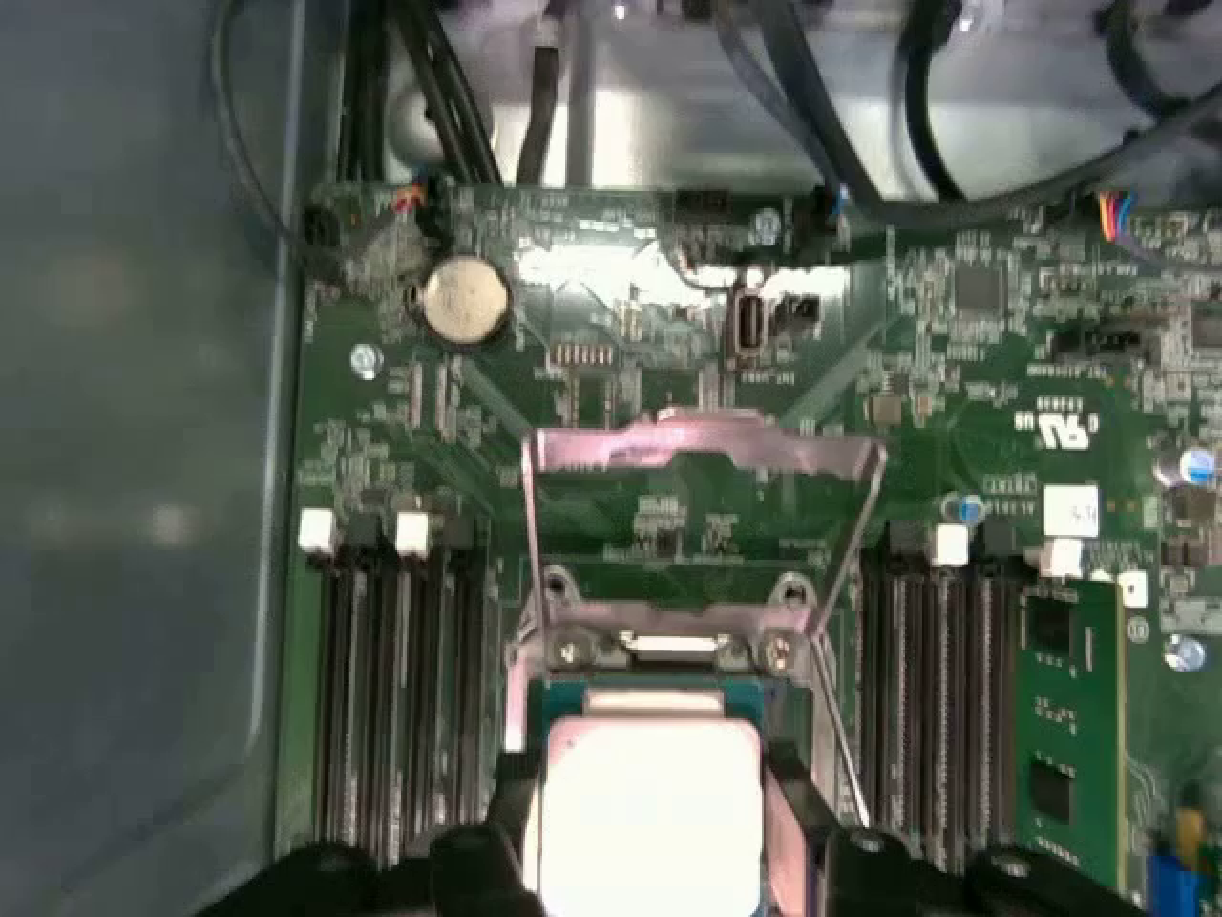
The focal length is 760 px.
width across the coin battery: 23 millimetres
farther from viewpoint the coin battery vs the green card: The coin battery
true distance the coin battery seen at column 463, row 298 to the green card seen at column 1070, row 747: 172 millimetres
